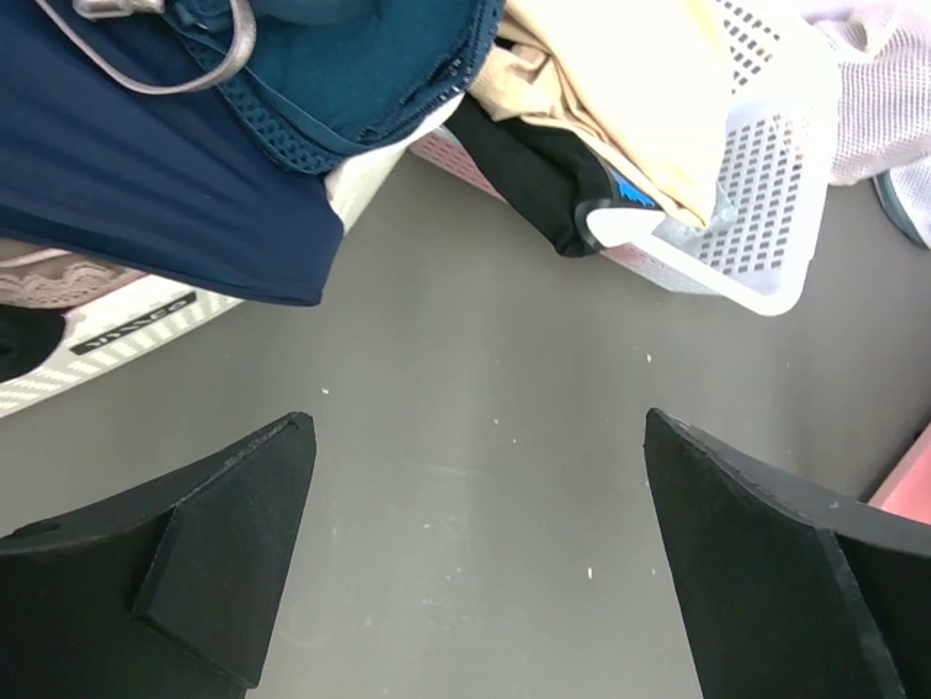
<question>In order to align with the navy garment at [156, 185], should the arm translate left or right?</question>
<answer>left</answer>
<question>If we only count the gripper's forward direction, how far is the navy garment at [156, 185] from the fingertips in cm? Leave out the unit.</question>
<answer>6.7</answer>
